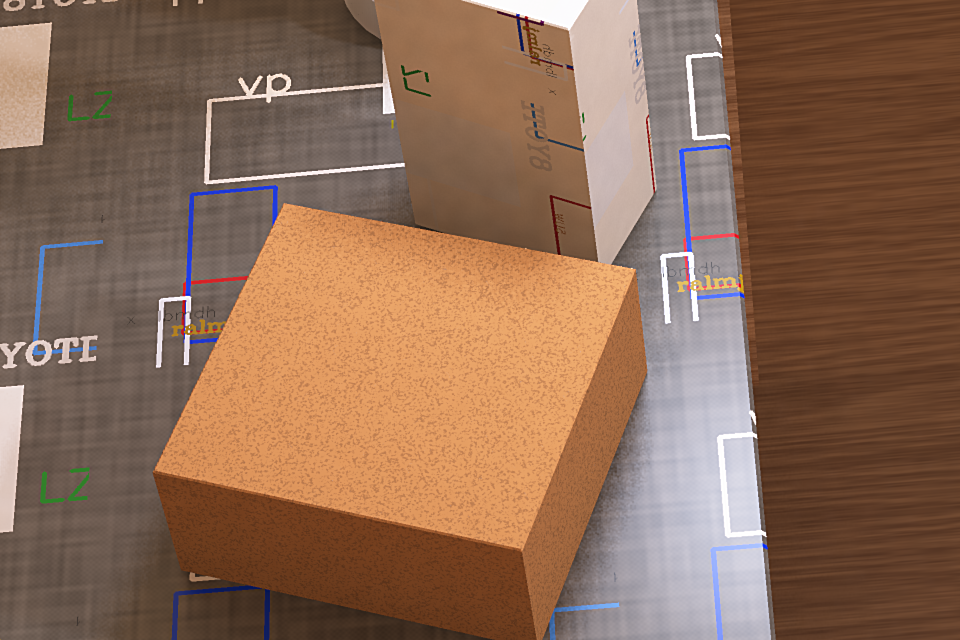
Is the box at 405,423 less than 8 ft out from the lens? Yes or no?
yes
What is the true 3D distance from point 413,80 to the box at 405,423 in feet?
0.6
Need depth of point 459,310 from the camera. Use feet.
5.2
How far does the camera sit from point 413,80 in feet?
5.4
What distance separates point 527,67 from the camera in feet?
5.2
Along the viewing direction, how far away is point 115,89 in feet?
5.9
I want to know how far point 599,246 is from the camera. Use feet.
5.5
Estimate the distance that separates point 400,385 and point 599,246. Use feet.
0.5
